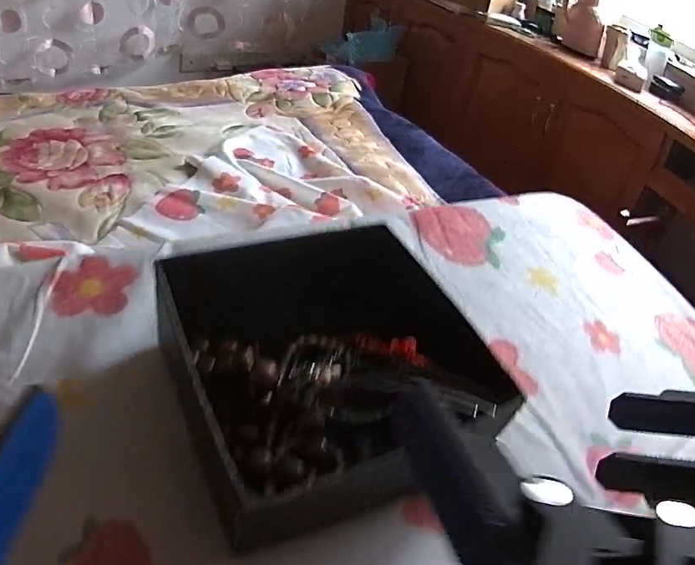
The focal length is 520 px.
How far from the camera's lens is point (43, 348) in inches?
9.25

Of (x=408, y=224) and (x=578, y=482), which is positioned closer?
(x=578, y=482)

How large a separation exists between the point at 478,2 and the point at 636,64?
0.597 metres

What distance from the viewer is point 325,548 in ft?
0.646

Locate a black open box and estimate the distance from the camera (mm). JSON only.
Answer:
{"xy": [363, 486], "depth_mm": 179}

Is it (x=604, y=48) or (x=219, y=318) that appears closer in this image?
(x=219, y=318)

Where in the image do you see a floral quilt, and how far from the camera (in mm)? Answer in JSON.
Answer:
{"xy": [63, 160], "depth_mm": 858}

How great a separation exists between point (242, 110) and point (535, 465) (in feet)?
3.611

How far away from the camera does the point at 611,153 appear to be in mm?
1282

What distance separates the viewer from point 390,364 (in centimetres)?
22.6

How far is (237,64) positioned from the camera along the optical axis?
195.7cm

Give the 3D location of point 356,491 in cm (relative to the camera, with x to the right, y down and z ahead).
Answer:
(0.6, 7.7, 18.0)

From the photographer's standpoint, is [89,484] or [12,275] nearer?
[89,484]

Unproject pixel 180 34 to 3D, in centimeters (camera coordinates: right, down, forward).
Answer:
(-62.7, -98.4, 178.7)

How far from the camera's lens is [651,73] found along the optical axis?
1356 mm

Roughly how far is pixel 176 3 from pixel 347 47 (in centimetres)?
68.5

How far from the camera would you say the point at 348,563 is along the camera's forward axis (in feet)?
0.635

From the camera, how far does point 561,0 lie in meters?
1.578

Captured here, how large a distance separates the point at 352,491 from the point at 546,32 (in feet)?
6.181
